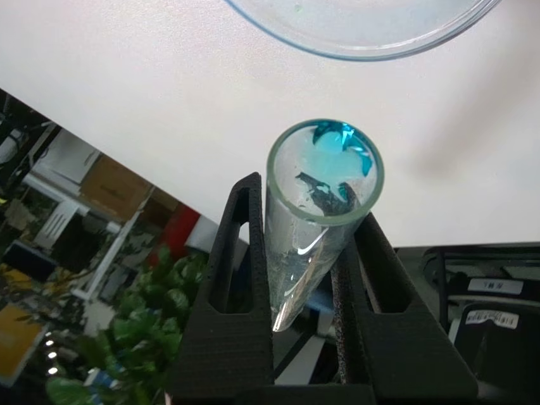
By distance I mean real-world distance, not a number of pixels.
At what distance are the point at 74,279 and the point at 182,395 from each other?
9.216ft

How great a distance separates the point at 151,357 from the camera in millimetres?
2176

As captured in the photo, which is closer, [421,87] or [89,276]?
[421,87]

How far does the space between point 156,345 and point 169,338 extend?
91mm

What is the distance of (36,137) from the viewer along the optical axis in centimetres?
175.0

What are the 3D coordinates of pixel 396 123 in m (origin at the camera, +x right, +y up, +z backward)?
(0.063, 0.040, -0.206)

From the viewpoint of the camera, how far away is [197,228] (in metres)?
2.605

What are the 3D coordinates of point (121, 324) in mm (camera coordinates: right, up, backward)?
(-791, -651, -2156)

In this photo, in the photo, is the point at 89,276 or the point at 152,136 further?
the point at 89,276

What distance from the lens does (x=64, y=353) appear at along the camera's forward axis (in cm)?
265.9

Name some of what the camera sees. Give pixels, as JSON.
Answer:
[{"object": "beaker", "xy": [364, 37]}]

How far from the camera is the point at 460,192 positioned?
0.763ft

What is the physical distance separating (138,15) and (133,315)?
85.28 inches

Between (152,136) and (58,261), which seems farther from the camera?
(58,261)

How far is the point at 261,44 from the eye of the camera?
0.651 ft

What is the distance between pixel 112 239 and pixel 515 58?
2783 millimetres

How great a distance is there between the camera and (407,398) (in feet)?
0.220

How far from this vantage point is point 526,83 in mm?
154
